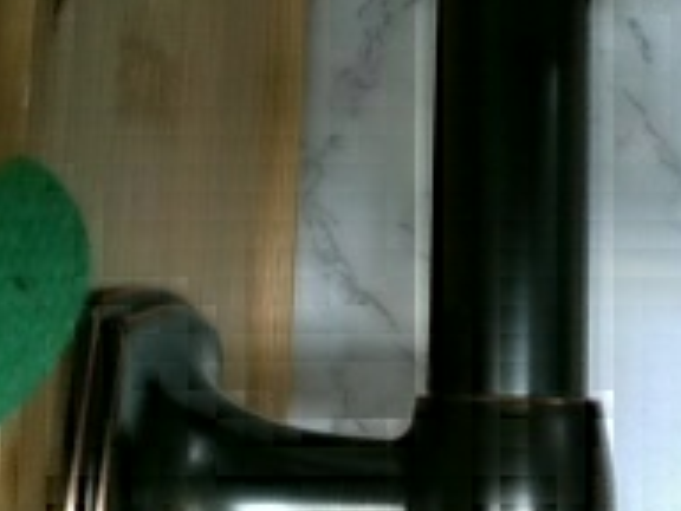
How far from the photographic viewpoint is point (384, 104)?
0.743ft

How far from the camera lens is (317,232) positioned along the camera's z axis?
0.227m

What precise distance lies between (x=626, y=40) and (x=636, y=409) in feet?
0.245

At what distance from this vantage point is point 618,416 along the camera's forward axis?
21.5 cm

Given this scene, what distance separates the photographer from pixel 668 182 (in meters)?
0.215

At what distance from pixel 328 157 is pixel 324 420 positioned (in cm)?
5.3

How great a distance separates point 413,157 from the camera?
0.225 metres

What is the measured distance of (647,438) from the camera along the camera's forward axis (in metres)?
0.213

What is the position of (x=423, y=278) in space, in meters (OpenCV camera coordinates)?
(0.017, 0.005, 0.223)

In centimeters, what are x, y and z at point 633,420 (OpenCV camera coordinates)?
(5.8, 3.3, 21.4)

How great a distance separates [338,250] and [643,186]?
0.209 feet

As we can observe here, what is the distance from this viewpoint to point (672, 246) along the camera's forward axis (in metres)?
0.214

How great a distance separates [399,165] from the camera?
0.225 metres

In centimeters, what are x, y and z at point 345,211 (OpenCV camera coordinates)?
(0.1, -0.9, 22.7)

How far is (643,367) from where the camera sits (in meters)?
0.214
